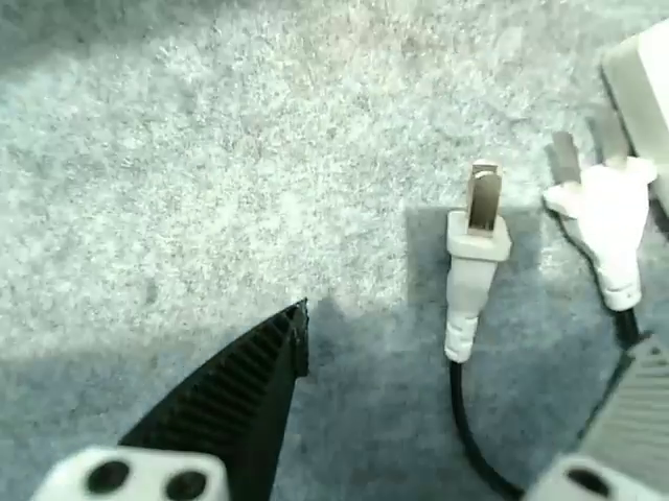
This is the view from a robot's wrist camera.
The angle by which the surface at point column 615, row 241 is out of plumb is 75 deg.
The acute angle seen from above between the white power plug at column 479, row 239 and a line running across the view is 87 deg.
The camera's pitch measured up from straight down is 19 deg.
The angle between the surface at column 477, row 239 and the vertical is 80 deg.
